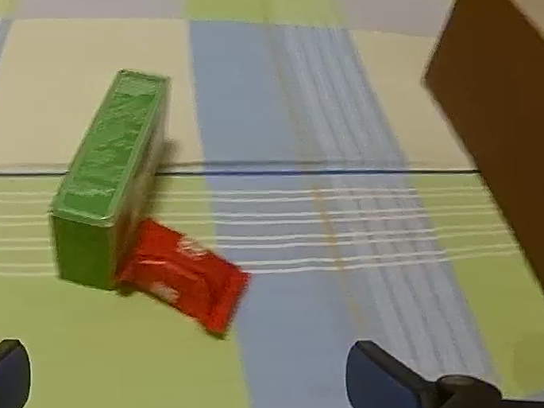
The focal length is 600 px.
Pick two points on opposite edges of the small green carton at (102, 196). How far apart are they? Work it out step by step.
True size ≈ 12.1 cm
Endpoints: (68, 280), (152, 75)
Size in pixels = √((152 − 68)² + (280 − 75)²) = 222 px
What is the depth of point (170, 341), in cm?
28.3
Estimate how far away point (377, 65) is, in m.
0.462
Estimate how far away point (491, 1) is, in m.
0.353
